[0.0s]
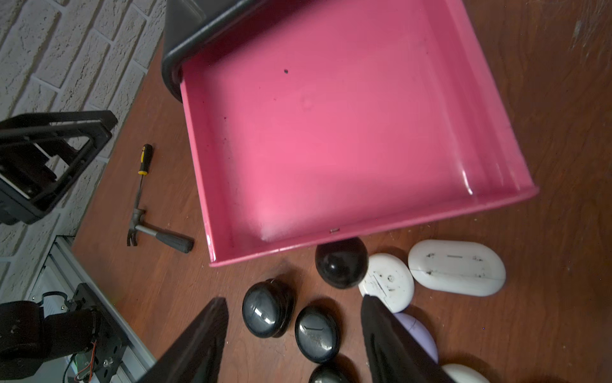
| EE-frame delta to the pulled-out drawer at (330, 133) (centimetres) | 2 to the right, 5 up, 8 forward |
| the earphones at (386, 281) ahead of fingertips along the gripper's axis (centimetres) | 8 |
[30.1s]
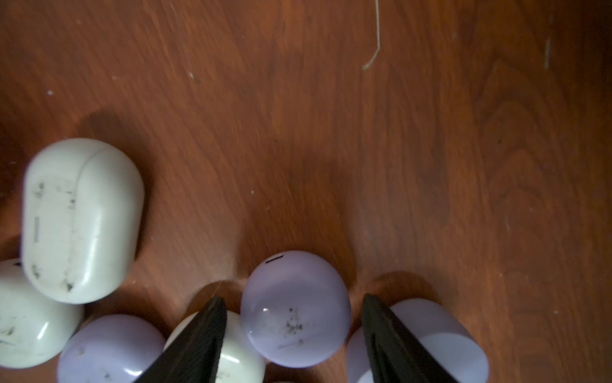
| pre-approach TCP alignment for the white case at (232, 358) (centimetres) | 3 to the left, 2 down |
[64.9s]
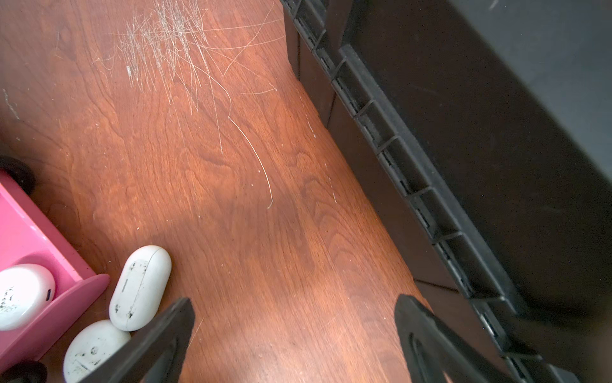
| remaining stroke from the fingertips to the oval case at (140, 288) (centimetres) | 7 |
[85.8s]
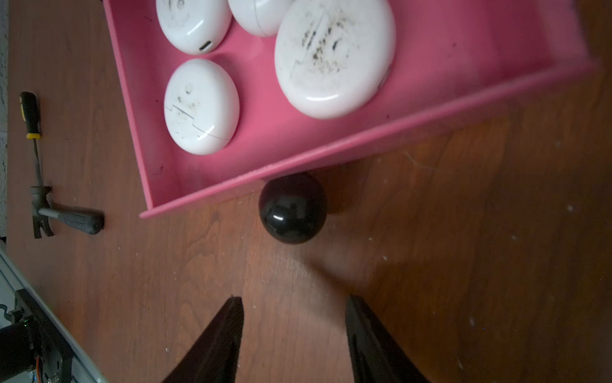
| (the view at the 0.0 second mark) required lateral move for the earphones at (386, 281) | right |
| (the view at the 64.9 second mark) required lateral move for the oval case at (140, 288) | left |
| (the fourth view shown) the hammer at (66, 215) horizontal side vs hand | left |
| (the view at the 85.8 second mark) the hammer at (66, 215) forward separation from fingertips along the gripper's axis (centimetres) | 14 |
